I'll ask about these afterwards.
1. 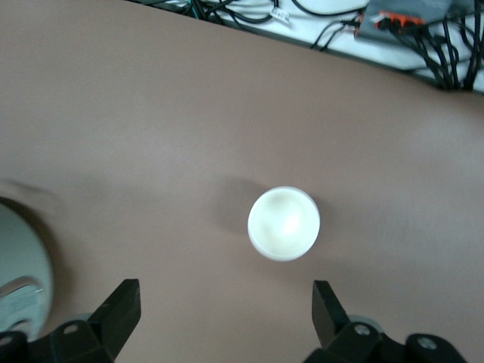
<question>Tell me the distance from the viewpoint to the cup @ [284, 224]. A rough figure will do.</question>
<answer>354 millimeters</answer>
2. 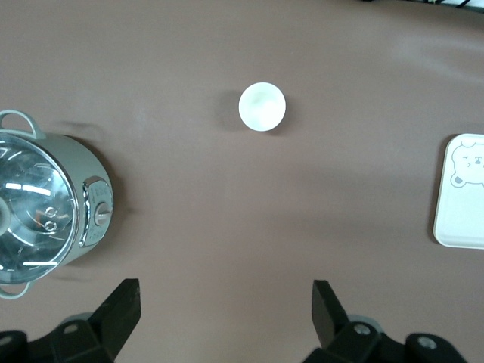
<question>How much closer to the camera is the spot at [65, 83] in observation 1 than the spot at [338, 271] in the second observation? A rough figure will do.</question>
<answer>184 millimeters</answer>
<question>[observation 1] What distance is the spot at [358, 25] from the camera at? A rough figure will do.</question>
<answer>384 millimeters</answer>
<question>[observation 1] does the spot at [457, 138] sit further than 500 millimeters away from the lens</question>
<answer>no</answer>
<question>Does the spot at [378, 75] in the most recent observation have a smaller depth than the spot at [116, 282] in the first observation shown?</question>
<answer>no</answer>
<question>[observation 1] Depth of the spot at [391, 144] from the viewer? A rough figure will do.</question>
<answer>392 millimeters</answer>
